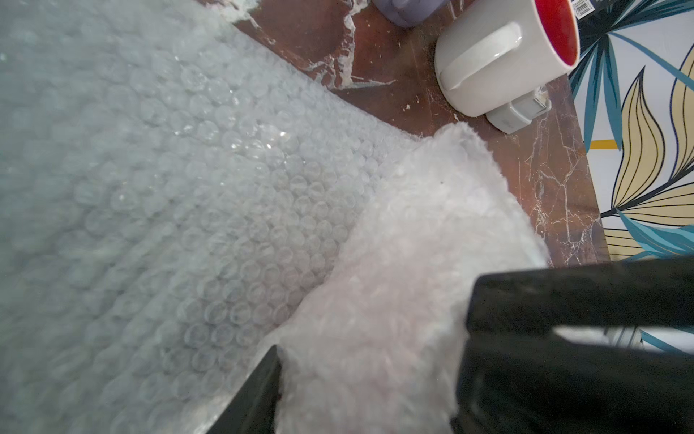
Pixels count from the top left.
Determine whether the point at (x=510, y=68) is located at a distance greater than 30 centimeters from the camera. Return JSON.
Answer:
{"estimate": false}
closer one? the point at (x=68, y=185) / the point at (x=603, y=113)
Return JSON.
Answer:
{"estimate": "point at (x=68, y=185)"}
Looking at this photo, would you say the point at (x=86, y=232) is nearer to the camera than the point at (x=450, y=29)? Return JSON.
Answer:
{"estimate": true}
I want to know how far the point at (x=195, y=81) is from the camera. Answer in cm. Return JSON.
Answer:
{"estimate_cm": 12.1}
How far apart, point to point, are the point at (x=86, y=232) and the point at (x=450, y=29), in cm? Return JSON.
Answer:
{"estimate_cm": 27.7}
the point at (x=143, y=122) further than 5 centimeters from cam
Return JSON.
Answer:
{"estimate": true}
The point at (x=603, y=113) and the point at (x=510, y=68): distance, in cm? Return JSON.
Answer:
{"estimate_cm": 43.2}
